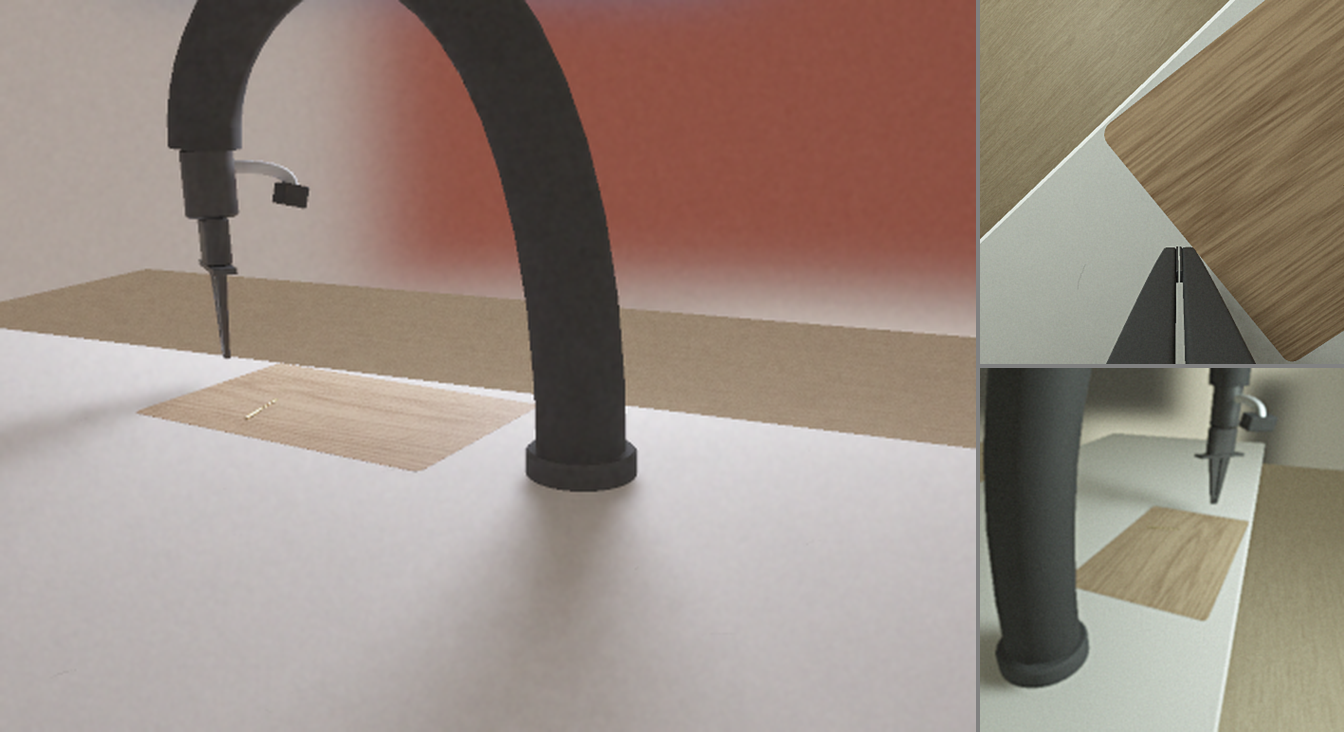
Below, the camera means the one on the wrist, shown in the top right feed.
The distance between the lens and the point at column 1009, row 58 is 0.996 m.
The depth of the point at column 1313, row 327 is 0.206 m.
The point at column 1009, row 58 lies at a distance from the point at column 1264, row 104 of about 1.046 m.
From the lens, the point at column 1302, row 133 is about 0.174 m away.
